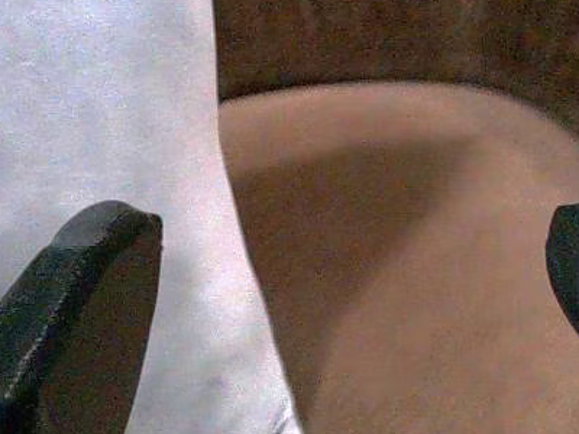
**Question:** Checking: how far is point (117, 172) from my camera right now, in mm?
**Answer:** 231

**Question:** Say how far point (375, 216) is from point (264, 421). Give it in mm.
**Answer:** 205

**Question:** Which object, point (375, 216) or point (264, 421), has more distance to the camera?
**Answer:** point (375, 216)

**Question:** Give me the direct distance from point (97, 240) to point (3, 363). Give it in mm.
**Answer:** 22

